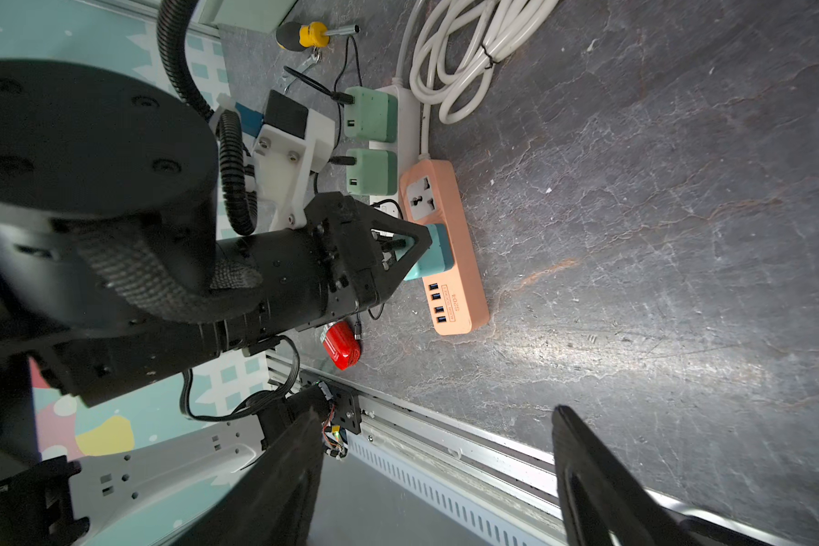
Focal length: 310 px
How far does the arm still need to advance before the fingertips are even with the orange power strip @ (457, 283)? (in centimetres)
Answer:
18.8 cm
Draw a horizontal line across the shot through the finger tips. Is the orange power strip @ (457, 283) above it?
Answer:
Yes
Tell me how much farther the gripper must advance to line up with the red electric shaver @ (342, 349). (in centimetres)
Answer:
29.4 cm
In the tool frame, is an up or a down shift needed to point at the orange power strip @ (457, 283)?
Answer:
Down
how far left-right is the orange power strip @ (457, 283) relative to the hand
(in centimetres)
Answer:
Right: 2.0 cm
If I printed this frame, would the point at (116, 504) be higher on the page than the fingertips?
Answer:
No
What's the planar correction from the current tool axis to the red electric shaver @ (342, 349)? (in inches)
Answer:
Left: 5.4 in / down: 8.8 in
